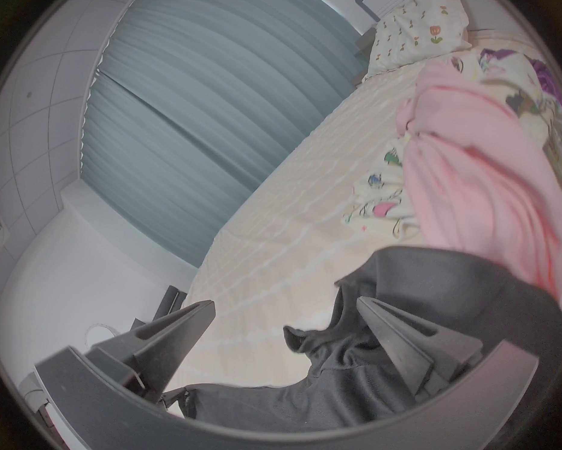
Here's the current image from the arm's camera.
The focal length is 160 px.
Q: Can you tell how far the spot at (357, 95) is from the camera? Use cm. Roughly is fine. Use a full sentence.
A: The depth of the spot at (357, 95) is 59 cm.
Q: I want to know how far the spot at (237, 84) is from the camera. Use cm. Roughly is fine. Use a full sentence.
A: The z-distance from the camera to the spot at (237, 84) is 93 cm.
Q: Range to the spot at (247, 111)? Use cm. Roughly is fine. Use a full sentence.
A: The spot at (247, 111) has a depth from the camera of 106 cm.
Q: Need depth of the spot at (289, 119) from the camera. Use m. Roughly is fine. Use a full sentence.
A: Relative to the camera, the spot at (289, 119) sits at a depth of 1.10 m.
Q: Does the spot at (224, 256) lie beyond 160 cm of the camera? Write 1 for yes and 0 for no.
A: 0
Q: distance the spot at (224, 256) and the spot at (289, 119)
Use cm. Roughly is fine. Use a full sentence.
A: The vector from the spot at (224, 256) to the spot at (289, 119) has a length of 111 cm.
